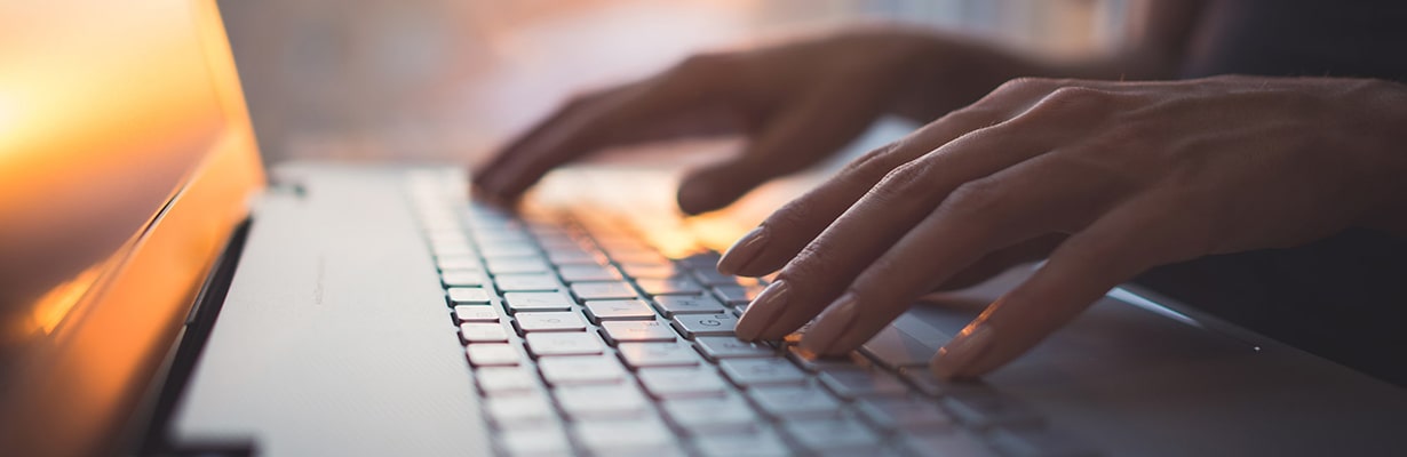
1. Estimate how far from the lens the keyboard key near (904, 414) is.
Options: 151 millimetres | 223 millimetres
223 millimetres
2. Let me know the length of the laptop key near (990, 411). Use mm. A rough figure will do.
16 millimetres.
3. Work out how long the keyboard key near (904, 414) is. Use mm. A rough figure will do.
16 millimetres.
4. Work out how far the laptop key near (990, 411) is from the camera's viewpoint.
Options: 464 millimetres | 111 millimetres | 948 millimetres | 227 millimetres
227 millimetres
